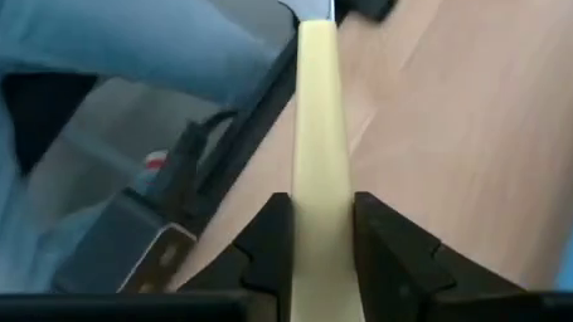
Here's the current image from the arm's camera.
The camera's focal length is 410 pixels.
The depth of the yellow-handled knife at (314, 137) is 0.115 meters.
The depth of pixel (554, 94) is 0.224 meters.
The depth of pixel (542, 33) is 0.235 meters.
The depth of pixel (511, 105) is 0.222 meters.
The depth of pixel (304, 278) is 0.102 meters.
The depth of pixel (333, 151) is 0.113 meters.
